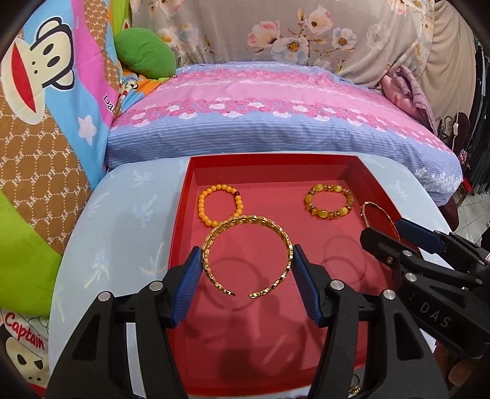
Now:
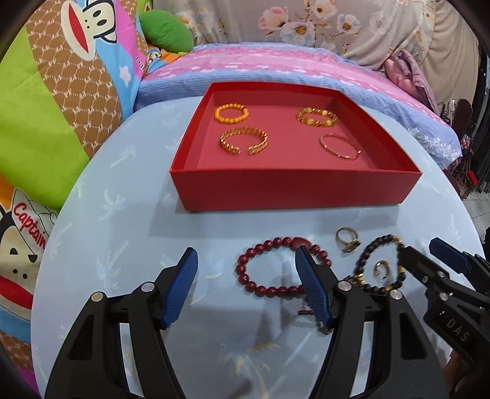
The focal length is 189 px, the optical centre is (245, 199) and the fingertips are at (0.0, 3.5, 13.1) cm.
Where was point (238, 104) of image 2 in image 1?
[228, 186]
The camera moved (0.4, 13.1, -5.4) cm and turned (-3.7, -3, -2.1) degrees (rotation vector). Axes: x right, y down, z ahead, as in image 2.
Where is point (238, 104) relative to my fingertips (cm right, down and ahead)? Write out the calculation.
In image 1: (228, 186)
Lens distortion: too large to triangulate
Depth ≈ 30.0 cm
Right of the camera ≈ -1.2 cm
Down from the camera ≈ -16.5 cm
Offset = (right, down, depth) − fingertips = (-1.2, -16.5, 30.0) − (0.0, 3.5, 13.1) = (-1.2, -20.0, 16.9) cm
Between the fingers? no
